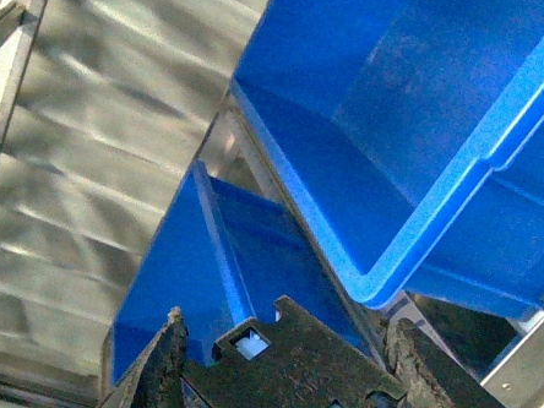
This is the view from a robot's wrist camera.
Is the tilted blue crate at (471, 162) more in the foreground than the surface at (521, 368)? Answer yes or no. Yes
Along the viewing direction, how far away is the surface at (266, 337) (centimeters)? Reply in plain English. The estimated depth of the surface at (266, 337) from the camera is 10.1 cm.
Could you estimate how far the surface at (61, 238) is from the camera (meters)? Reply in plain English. In camera coordinates, the surface at (61, 238) has a depth of 1.334 m.
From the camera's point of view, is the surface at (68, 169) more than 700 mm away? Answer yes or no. Yes
